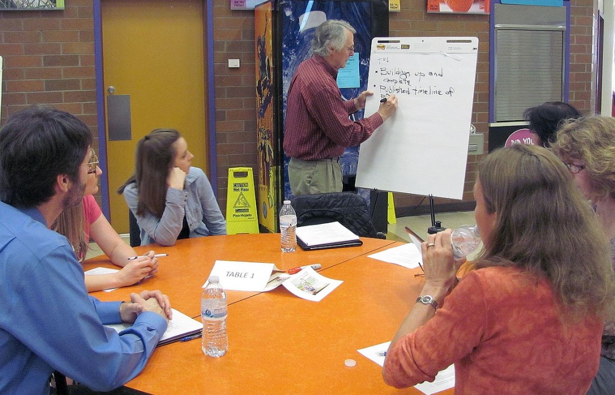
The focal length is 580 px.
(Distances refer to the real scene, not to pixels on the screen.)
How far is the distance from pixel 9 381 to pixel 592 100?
262 inches

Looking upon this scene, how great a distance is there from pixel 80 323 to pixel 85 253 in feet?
3.26

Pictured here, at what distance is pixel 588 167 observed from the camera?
6.00ft

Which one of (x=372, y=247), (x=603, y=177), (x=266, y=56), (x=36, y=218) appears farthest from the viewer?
(x=266, y=56)

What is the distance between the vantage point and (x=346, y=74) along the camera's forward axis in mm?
4867

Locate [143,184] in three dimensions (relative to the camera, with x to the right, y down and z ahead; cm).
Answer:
(-76, -6, 269)

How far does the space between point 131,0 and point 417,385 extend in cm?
448

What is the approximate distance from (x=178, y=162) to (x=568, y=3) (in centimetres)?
507

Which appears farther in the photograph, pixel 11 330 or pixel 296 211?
pixel 296 211

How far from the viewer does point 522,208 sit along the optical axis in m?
1.17

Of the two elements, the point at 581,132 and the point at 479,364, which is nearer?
the point at 479,364

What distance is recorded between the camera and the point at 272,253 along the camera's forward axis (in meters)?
2.48

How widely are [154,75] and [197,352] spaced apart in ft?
13.1

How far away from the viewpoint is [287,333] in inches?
65.6

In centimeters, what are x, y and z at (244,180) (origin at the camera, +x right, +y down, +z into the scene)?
(-58, -15, 529)

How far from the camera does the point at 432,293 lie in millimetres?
1438

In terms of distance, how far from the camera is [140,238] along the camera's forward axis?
9.37 feet

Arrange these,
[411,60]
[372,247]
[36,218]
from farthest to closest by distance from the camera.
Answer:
1. [411,60]
2. [372,247]
3. [36,218]

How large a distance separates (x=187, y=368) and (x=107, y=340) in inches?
8.7

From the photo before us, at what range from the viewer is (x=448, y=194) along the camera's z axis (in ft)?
10.2

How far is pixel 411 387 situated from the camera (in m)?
1.38

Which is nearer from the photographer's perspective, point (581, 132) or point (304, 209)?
point (581, 132)

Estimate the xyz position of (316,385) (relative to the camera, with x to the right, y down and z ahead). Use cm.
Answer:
(2, 44, 137)
